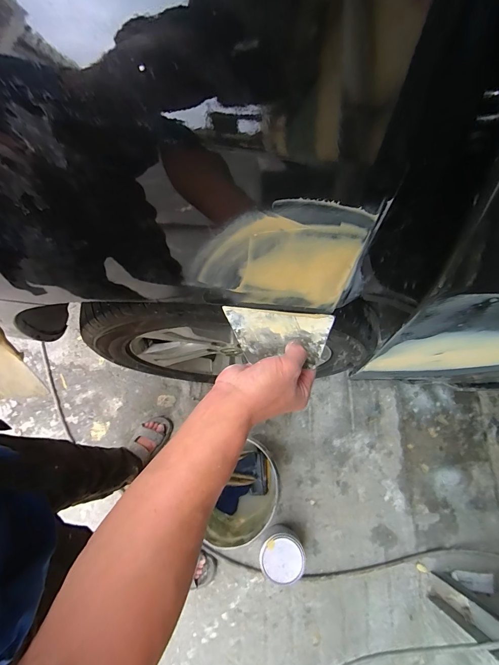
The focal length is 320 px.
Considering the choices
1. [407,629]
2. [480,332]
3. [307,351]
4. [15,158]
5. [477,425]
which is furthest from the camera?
[477,425]

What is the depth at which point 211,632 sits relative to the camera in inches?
38.30

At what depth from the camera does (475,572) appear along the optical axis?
0.965 metres

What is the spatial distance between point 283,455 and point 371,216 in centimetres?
97.6

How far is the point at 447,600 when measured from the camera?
88.4 cm

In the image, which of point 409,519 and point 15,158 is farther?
point 409,519

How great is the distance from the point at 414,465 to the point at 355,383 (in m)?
0.324

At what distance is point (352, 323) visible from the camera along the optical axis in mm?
605

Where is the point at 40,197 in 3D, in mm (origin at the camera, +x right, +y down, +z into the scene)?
(-164, -106, 252)

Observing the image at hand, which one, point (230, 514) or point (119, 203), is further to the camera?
point (230, 514)

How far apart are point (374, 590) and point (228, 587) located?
443 millimetres

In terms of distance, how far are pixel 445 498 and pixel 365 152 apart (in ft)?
3.713

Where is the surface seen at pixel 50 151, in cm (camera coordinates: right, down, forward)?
(-13.6, -12.3, 21.9)

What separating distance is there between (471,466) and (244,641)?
895mm

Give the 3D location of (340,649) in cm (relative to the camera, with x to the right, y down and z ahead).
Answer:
(25.9, 89.9, 90.9)

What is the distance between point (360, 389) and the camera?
114.3 centimetres

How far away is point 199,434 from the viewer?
0.950 feet

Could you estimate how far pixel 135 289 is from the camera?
1.219ft

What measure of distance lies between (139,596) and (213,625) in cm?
102.3

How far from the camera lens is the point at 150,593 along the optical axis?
0.236 metres

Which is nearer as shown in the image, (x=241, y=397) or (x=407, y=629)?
(x=241, y=397)

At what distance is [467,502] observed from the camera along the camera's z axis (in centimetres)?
102.3

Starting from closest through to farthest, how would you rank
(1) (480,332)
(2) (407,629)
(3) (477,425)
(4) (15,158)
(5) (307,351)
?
(4) (15,158)
(1) (480,332)
(5) (307,351)
(2) (407,629)
(3) (477,425)
